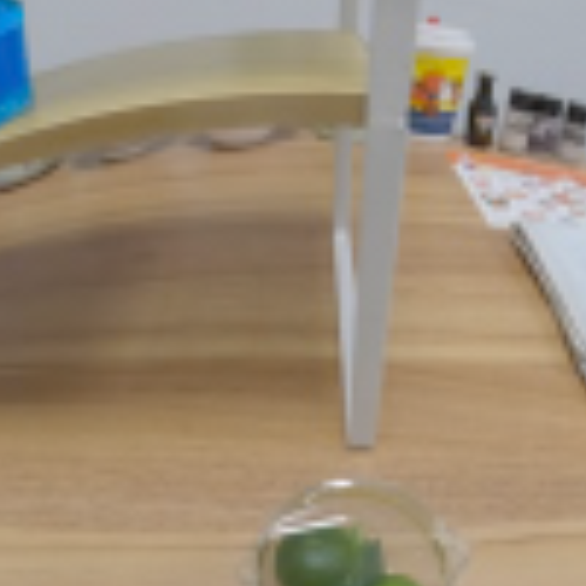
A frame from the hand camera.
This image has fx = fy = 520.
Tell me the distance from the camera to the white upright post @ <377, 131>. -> 136 mm
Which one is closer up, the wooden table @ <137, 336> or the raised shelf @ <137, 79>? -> The raised shelf
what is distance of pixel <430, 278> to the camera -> 341 mm
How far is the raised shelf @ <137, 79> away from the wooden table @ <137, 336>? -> 167 mm
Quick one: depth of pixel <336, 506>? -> 154 mm
